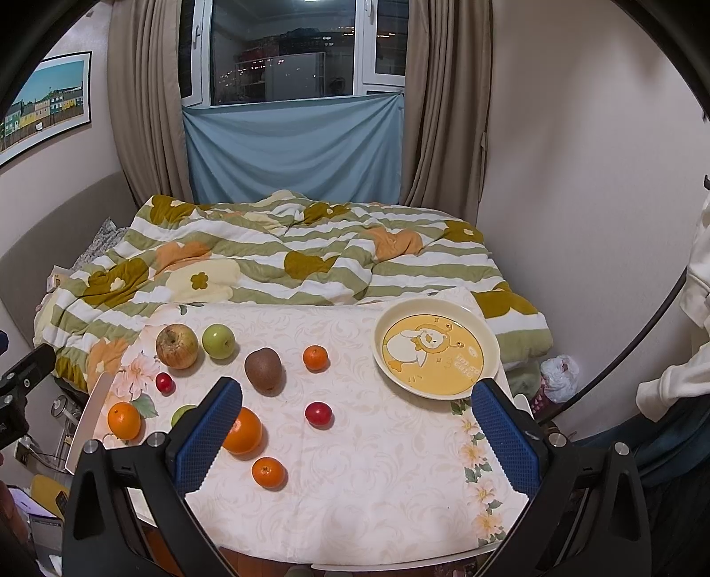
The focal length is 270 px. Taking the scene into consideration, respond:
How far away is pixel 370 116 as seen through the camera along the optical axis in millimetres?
1261

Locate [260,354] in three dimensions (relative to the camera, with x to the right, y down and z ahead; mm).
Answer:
(-130, 70, 355)

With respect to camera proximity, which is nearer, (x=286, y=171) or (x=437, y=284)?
(x=437, y=284)

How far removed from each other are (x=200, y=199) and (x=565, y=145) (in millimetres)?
1947

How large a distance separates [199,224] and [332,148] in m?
0.887

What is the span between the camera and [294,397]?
13.73 inches

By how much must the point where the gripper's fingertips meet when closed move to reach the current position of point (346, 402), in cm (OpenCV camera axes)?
(-1.3, 9.5, 21.8)

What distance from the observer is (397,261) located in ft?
3.168

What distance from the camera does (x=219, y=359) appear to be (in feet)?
1.279

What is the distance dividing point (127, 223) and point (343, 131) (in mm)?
1418

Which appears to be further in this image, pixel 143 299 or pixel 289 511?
pixel 143 299

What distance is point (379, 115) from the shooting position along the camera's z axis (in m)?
1.258

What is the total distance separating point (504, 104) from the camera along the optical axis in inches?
34.75

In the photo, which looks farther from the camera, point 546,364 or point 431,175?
point 431,175

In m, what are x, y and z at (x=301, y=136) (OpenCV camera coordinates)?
(-0.305, -0.954, 1.322)

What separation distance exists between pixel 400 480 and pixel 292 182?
1606 millimetres

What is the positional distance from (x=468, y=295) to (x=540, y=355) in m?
0.309

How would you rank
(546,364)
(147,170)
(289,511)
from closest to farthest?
(289,511)
(546,364)
(147,170)

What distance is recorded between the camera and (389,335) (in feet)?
1.420

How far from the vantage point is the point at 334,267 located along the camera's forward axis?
0.792 metres

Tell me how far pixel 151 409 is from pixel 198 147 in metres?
1.612

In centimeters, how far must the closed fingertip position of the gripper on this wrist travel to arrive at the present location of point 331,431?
22.4

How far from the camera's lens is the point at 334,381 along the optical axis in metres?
0.373

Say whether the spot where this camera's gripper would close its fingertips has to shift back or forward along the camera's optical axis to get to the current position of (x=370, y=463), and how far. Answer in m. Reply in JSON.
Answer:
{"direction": "forward", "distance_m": 0.153}

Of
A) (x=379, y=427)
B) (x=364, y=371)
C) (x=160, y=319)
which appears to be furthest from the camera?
(x=160, y=319)

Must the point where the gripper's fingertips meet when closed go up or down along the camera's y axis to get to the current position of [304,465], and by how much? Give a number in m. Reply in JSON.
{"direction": "down", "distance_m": 0.154}

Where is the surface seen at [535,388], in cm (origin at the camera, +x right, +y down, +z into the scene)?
(53.7, 25.3, 65.7)
